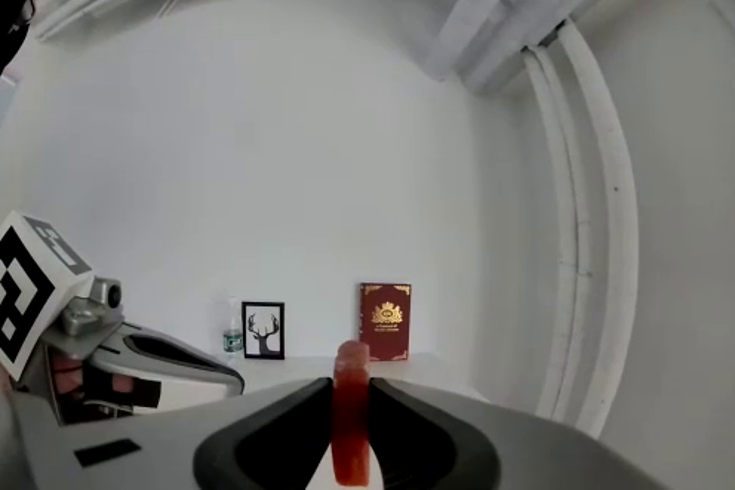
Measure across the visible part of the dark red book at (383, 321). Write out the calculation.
Physical span ≈ 17.0 cm
Edges: (360, 321), (409, 321)
Span in the image = 409 - 360 = 49 px
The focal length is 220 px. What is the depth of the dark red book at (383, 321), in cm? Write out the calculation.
Distance from the camera = focal length × physical span / span in the image = 220 × 17.0 / 49 = 76.3 cm
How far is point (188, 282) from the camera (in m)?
0.69
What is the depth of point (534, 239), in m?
0.85
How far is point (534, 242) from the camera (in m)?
0.84
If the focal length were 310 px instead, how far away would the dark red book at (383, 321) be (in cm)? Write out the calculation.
Distance from the camera = focal length × physical span / span in the image = 310 × 17.0 / 49 = 107.6 cm
